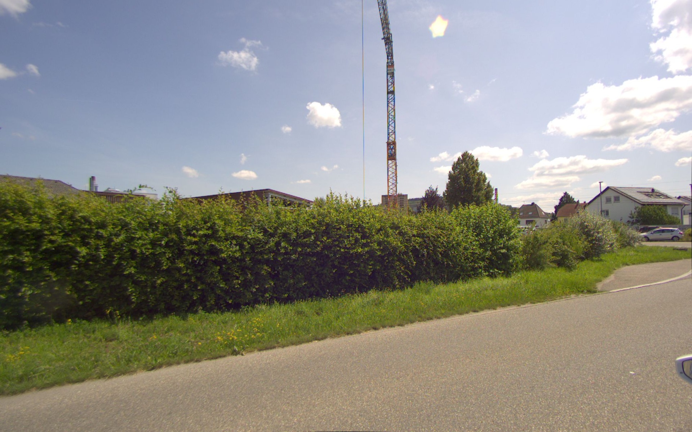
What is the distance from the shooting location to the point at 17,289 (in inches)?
218

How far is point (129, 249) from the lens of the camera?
21.2 ft

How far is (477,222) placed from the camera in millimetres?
11892

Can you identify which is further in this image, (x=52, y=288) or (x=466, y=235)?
(x=466, y=235)

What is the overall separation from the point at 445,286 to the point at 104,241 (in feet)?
24.4

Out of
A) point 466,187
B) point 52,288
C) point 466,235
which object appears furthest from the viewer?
point 466,187

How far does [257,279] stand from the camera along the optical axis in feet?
25.1

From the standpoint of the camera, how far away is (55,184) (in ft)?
101

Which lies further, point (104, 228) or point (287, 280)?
point (287, 280)

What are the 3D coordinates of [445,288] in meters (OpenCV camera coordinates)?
(2.42, 1.68, 8.84)

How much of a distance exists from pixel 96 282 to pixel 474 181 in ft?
146

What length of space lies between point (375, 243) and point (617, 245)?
25794mm

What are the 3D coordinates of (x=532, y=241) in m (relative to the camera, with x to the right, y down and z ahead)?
(7.35, 0.87, 14.14)

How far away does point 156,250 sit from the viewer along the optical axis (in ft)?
21.4

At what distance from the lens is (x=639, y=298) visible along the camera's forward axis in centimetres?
800

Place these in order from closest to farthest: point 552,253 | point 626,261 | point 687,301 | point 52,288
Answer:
point 52,288 < point 687,301 < point 552,253 < point 626,261

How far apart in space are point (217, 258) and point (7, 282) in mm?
3079

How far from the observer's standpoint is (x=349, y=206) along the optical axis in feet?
30.1

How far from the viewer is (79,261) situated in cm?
603

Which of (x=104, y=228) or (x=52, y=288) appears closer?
(x=52, y=288)

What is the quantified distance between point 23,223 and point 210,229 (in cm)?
282

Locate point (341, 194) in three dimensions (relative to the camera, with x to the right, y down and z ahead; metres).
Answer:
(-0.19, -0.59, 9.24)

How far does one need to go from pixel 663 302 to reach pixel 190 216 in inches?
389
